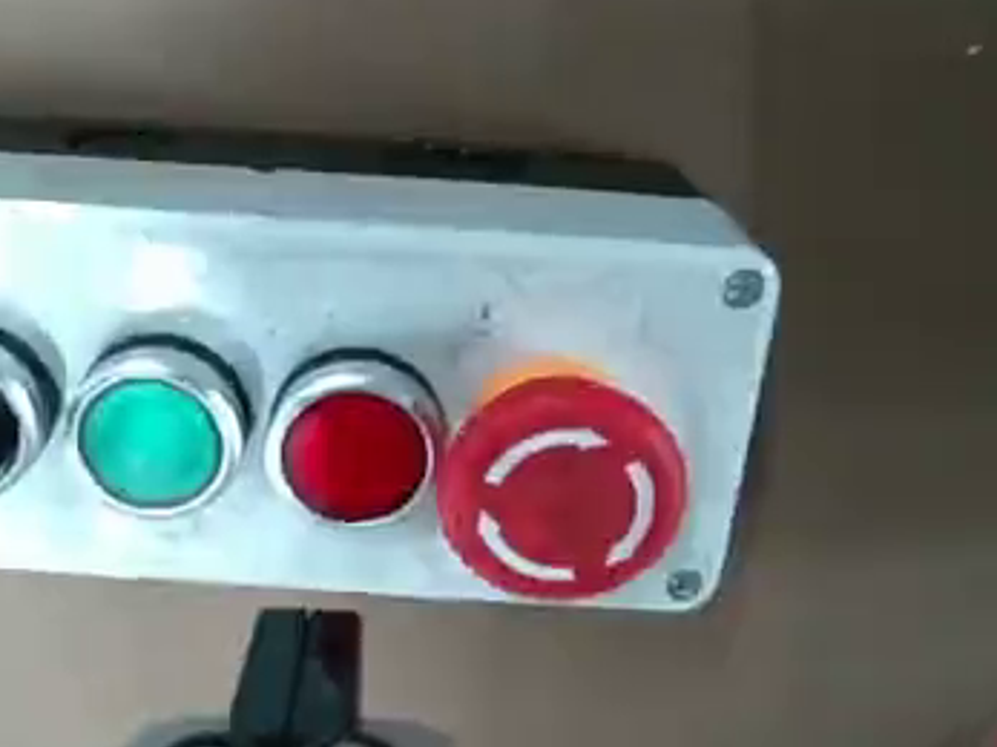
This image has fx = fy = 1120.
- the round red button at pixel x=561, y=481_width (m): 0.04
